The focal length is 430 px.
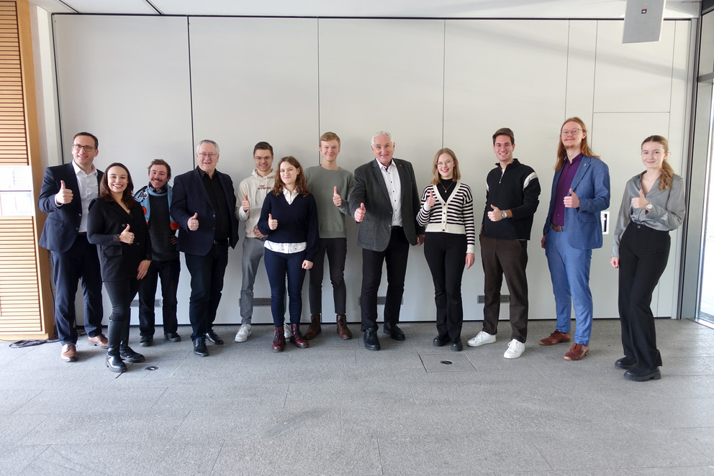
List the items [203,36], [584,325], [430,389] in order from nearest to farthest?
[430,389]
[584,325]
[203,36]

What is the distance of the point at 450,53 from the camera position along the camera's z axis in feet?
14.2

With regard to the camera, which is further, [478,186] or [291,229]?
[478,186]

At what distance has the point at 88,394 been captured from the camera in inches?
115

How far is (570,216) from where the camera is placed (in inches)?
136

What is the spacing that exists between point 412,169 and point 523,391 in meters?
2.01

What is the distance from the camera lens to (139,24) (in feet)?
13.7

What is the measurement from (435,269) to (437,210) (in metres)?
0.51

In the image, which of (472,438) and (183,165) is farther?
(183,165)

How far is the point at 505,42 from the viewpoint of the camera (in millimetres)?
4355

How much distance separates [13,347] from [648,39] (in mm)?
5803

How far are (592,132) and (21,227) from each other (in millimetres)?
5664

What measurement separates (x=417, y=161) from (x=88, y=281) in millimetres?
3234

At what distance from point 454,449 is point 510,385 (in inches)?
37.7

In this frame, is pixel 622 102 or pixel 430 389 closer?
pixel 430 389

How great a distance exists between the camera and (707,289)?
17.3 ft

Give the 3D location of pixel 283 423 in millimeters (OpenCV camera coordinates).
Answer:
(-433, 1097, 2535)

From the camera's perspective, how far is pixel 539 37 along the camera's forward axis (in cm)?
437

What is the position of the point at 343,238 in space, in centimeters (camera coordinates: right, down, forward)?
(-13, 0, 402)

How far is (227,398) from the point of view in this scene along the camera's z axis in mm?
2846

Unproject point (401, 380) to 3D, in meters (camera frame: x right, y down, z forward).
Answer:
(0.33, 1.04, 3.11)

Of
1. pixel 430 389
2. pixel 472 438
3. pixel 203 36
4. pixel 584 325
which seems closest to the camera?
pixel 472 438

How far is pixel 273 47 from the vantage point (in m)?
4.26
